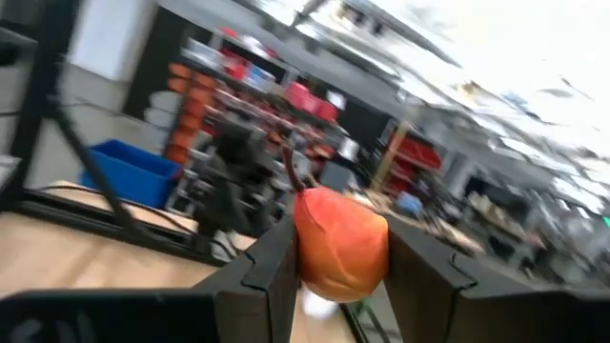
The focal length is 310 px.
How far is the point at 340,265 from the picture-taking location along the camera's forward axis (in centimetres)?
8.5

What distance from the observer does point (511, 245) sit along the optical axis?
5.335 meters

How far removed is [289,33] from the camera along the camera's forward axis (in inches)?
178.08

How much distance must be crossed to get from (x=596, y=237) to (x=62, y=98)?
6.538 metres

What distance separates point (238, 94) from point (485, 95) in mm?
4150

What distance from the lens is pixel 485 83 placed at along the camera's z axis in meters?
4.596

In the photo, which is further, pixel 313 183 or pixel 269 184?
pixel 313 183

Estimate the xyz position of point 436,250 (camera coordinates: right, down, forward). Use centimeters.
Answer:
(3.2, 1.9, 7.5)

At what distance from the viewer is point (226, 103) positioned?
228.6 cm

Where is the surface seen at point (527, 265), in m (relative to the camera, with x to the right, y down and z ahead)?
(3.793, 1.575, 5.240)

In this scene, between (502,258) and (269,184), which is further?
(502,258)

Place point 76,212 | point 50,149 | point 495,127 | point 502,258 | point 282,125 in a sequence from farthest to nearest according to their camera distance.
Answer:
point 502,258
point 495,127
point 50,149
point 282,125
point 76,212

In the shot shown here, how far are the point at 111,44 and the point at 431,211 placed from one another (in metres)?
4.766

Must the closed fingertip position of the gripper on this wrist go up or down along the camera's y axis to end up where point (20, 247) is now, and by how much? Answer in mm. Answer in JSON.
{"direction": "down", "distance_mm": 105}

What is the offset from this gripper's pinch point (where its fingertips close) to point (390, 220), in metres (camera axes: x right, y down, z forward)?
(0.017, -0.003, -0.010)

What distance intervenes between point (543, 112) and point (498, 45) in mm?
1555

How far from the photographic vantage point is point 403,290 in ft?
0.266

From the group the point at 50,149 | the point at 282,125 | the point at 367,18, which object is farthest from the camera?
the point at 367,18

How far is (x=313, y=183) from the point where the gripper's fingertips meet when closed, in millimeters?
2355

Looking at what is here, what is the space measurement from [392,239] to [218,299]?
0.063 m

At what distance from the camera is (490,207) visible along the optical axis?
5.344 meters

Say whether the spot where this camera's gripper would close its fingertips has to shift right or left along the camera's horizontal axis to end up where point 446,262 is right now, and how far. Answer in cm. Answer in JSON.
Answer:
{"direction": "right", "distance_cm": 2.1}

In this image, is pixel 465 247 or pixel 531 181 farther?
pixel 531 181

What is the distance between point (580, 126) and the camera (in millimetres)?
4396

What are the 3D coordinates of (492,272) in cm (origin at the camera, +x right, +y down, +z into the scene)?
(3.9, 2.1, 6.4)

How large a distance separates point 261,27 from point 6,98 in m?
3.011

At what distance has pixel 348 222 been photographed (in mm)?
88
